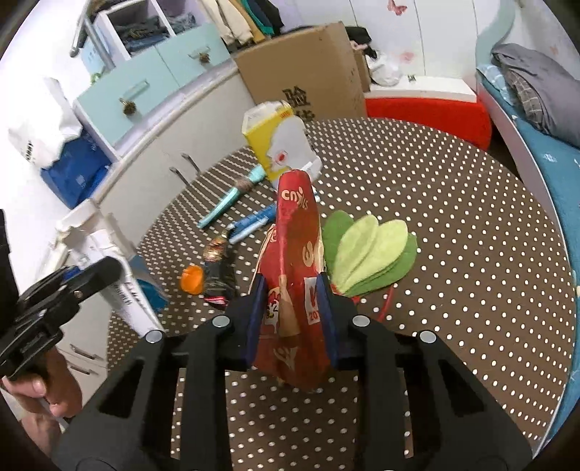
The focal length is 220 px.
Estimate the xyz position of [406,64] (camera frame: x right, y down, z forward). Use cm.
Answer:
(73.2, -101.0, 101.2)

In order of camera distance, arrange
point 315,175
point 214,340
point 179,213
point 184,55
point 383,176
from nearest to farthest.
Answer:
point 214,340 < point 383,176 < point 315,175 < point 179,213 < point 184,55

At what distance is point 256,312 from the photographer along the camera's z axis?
0.086 metres

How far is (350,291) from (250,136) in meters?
0.151

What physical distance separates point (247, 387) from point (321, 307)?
11.0cm

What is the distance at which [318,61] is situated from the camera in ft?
2.244

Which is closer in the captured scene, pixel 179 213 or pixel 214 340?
pixel 214 340

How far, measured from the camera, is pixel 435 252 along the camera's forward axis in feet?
0.494

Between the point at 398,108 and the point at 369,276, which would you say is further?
the point at 398,108

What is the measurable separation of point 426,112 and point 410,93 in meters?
0.137

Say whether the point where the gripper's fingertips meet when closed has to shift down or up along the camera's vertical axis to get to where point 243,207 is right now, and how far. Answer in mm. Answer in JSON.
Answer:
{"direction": "up", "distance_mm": 56}

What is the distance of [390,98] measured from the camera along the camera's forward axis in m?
0.999

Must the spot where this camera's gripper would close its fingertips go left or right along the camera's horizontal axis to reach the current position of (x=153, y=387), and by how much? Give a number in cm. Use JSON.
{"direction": "left", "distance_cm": 4.1}

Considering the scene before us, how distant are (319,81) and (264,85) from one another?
0.249m

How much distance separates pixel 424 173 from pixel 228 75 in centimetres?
93.5

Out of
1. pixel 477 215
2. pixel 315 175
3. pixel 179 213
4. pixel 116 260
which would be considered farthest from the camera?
pixel 179 213

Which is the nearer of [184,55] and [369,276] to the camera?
[369,276]

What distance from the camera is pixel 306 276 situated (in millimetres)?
110

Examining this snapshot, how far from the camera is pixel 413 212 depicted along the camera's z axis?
180 mm

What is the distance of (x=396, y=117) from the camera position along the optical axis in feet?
3.473

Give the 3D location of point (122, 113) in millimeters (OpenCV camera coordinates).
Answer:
(-574, -372, 526)

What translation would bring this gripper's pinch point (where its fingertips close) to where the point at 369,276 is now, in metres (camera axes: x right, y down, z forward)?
(0.053, 0.001, 0.016)

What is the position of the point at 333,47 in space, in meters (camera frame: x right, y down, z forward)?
(0.155, -0.645, 0.622)

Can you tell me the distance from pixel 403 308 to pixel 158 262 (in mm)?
288

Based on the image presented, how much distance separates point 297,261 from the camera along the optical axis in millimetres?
110

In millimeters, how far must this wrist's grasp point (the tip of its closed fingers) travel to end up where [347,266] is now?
46

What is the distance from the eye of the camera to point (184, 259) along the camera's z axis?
0.246 meters
